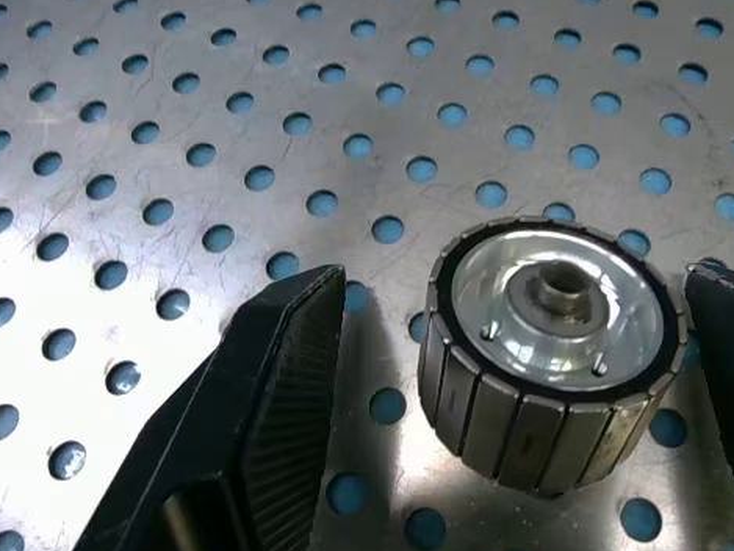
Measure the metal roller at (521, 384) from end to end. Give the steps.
Physical size ≈ 4.3 cm
Opposite edges: (478, 472), (598, 232)
Apparent size = sqrt((598 - 478)^2 + (472 - 232)^2) = 268 px
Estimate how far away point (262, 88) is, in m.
0.142
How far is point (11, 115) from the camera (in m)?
0.141
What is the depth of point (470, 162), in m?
0.130
